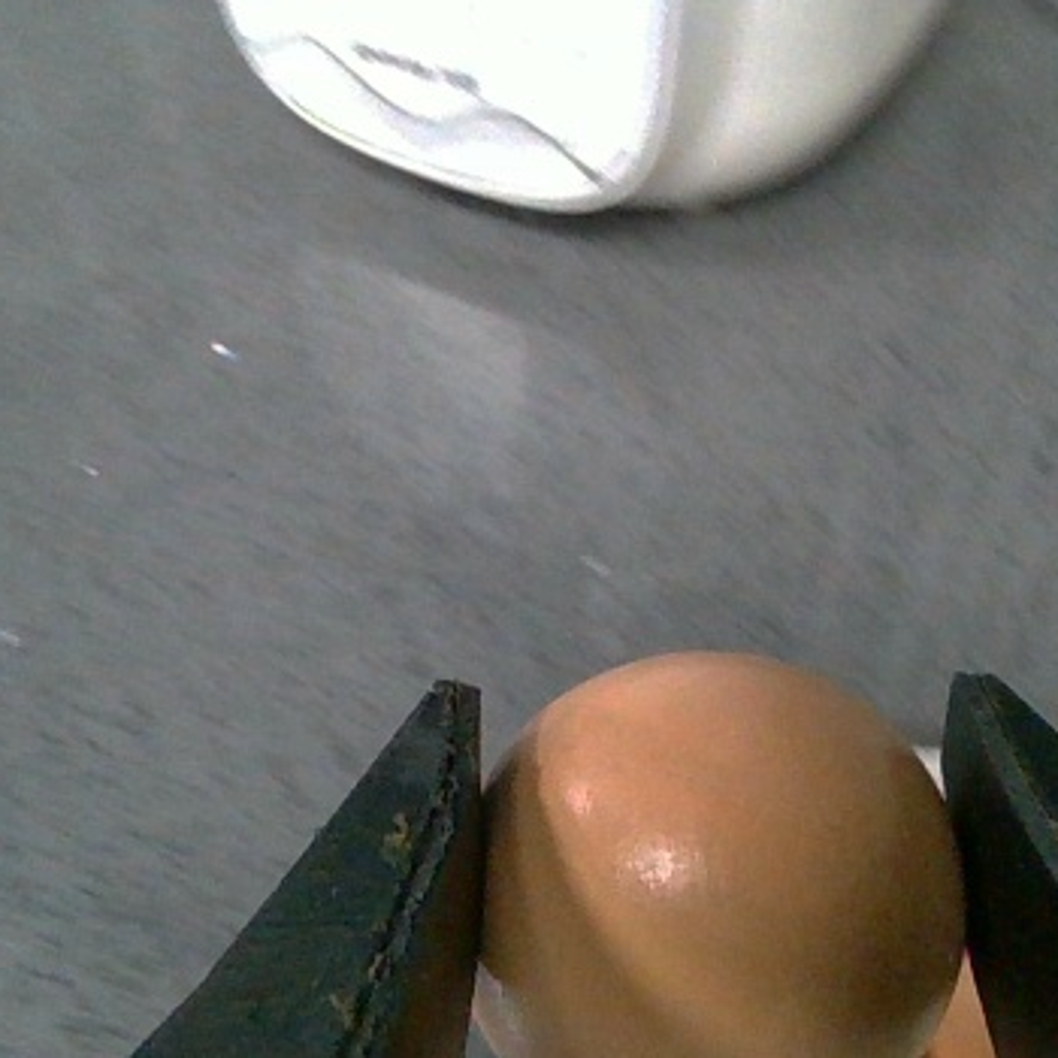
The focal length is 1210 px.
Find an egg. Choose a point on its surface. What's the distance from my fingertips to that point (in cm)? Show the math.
Where the fingertips would meet: pixel (683, 720), depth ≈ 10.0 cm
Egg: pixel (723, 932), depth ≈ 8.2 cm
Forward = object depth − fingertip depth = 8.2 − 10.0 = -1.8 cm
Right of the fingertips ≈ 0.1 cm
Down from the fingertips ≈ 1.1 cm
Distance = √(forward² + right² + down²) = √((-1.8)² + 0.1² + 1.1²) = 2.1 cm
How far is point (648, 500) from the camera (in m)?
0.291
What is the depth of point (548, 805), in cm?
9.0
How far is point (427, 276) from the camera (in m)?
0.351
